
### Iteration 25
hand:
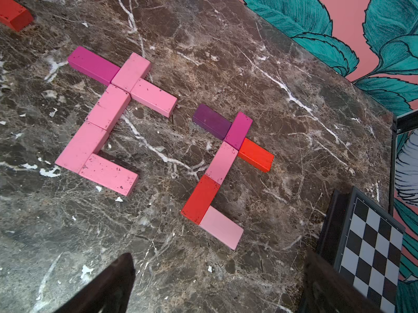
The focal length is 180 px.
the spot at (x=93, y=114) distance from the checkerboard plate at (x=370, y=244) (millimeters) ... 460

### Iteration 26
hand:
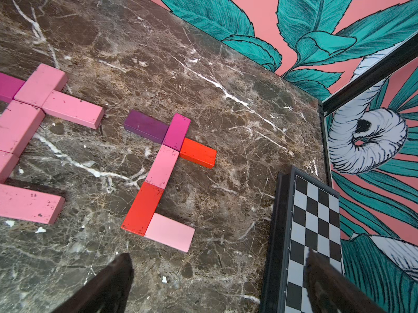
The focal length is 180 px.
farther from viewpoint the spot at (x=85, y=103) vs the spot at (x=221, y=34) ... spot at (x=221, y=34)
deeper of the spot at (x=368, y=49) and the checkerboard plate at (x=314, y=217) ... spot at (x=368, y=49)
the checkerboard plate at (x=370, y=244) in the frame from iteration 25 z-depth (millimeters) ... 273
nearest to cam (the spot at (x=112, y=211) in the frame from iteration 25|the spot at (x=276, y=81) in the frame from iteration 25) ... spot at (x=112, y=211) in the frame from iteration 25
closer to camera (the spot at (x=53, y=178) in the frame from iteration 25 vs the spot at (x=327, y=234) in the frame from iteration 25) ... spot at (x=53, y=178) in the frame from iteration 25
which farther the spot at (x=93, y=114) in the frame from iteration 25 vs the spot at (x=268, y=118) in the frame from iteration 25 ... spot at (x=268, y=118) in the frame from iteration 25
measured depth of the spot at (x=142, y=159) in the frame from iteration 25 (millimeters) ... 257
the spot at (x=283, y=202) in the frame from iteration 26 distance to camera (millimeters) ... 315
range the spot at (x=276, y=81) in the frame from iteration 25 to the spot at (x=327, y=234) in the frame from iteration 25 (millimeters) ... 288
